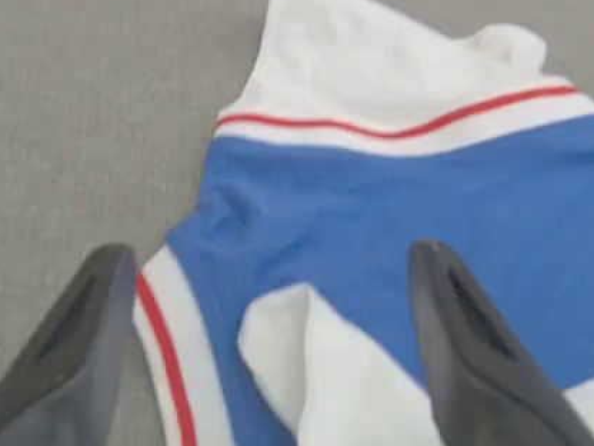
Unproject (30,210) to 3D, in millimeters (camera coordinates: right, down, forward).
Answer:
(-94, -4, 238)

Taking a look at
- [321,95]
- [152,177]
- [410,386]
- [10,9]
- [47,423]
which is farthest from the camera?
[10,9]

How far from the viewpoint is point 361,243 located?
0.800ft

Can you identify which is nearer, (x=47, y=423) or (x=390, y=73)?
(x=47, y=423)

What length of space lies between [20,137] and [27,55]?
5.6 centimetres

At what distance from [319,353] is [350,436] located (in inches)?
0.90

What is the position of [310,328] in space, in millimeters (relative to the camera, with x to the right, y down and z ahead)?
(4, 29, 193)

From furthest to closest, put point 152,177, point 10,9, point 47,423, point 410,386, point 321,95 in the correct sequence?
1. point 10,9
2. point 321,95
3. point 152,177
4. point 410,386
5. point 47,423

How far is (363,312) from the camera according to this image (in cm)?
22.2

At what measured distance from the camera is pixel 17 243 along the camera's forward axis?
0.23m

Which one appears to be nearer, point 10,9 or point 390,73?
point 390,73

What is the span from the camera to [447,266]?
0.337 ft

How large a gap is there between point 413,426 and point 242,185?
0.10 metres

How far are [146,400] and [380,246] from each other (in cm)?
9.6

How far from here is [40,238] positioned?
231mm

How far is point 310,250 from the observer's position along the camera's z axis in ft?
0.78

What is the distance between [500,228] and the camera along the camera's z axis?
26.1 centimetres

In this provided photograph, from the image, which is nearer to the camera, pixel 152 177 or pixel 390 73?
pixel 152 177

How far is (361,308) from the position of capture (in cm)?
22.3

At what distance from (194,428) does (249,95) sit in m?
0.14

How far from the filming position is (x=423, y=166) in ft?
0.90

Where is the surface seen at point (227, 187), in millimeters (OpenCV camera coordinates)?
(-24, -13, 242)

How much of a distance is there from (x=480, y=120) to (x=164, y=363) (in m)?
0.16
